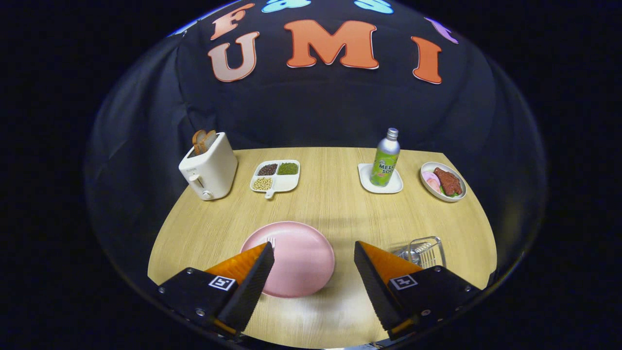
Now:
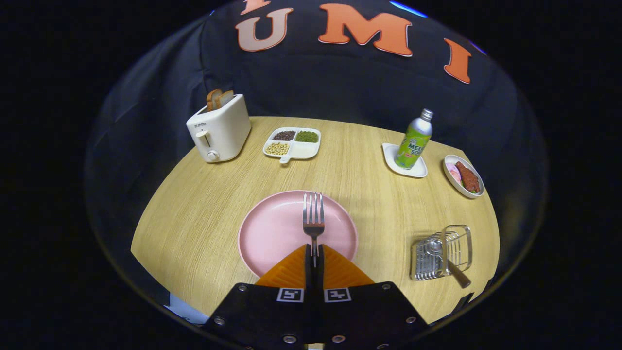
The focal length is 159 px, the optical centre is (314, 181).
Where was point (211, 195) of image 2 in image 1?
[212, 229]
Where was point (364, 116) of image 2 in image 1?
[341, 137]
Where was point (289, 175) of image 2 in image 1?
[275, 207]
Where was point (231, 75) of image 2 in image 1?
[212, 107]
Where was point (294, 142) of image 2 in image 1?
[277, 176]
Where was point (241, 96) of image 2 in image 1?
[223, 135]
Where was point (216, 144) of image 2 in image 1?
[209, 184]
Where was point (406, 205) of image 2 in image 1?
[382, 222]
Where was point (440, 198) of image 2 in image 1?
[418, 209]
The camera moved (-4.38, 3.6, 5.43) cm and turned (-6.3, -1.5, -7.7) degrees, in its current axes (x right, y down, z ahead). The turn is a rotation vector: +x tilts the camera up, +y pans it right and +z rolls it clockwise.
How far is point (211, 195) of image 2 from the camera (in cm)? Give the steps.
Same point in image 1: (212, 229)
Lens distortion: too large to triangulate
Depth by eye ≈ 33.0 cm
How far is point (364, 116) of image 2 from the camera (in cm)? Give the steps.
Same point in image 1: (341, 137)
Lens distortion: too large to triangulate
Depth by eye ≈ 62.6 cm
